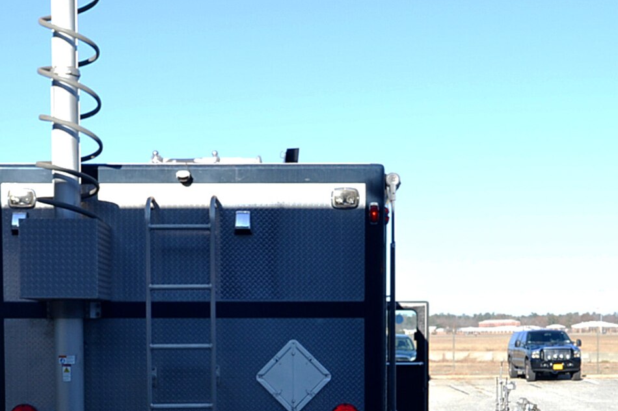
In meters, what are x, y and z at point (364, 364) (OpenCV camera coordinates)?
(0.34, 0.97, 6.34)

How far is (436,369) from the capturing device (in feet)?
166

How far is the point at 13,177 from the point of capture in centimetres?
639

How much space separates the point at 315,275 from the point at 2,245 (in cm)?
193

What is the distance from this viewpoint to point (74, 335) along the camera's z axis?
6.13 metres

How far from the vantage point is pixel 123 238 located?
6348 mm

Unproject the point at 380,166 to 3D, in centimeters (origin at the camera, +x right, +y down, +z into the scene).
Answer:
(45, -24, 656)

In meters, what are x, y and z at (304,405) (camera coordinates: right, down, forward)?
(-0.03, 1.22, 6.29)

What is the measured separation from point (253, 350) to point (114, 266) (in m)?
0.99

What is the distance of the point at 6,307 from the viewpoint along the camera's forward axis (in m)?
6.28

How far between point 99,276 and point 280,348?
118 centimetres

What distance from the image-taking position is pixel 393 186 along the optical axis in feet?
21.6

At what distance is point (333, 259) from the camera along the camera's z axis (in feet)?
21.0

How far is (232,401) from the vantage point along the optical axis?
6.26m

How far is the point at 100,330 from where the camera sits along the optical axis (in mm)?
6280

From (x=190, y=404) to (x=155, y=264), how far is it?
880 mm

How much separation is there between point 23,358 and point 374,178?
95.5 inches

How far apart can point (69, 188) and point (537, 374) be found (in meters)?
33.2
